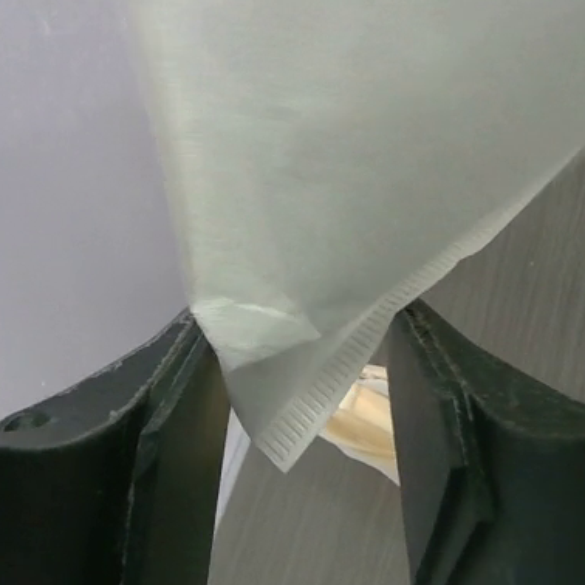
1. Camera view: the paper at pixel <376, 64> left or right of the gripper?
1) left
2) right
2
